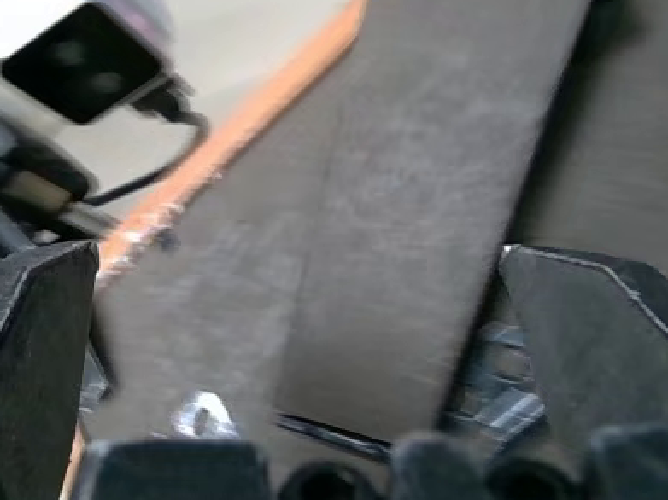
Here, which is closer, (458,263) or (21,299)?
(21,299)

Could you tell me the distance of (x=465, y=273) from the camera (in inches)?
5.08

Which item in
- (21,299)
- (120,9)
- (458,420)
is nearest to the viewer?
(21,299)

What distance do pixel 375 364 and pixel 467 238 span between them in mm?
29

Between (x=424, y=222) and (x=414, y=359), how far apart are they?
1.02 inches

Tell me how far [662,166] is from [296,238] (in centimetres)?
7.1

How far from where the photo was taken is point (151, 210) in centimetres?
14.8

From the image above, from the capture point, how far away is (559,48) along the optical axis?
0.134m

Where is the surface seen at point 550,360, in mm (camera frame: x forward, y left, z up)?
(96, -29, -15)

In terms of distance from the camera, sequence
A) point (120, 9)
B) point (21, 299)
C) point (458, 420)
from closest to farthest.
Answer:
point (21, 299) → point (458, 420) → point (120, 9)

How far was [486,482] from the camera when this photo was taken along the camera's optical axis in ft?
0.173

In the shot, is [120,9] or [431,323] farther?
[120,9]

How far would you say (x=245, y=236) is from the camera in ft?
0.467

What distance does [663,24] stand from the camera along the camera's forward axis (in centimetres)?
14.2

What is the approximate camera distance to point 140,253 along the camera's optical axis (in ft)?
0.478

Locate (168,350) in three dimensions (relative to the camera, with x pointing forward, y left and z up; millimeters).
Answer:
(141, 35, -22)

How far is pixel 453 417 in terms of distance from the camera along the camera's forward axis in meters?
0.127

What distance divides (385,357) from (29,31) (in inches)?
4.97

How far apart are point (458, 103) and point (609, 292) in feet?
0.205

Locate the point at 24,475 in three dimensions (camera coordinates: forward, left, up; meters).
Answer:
(0.067, 0.032, -0.024)

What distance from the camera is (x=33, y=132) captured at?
176mm

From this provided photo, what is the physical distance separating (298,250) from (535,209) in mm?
47

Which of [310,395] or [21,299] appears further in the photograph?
[310,395]
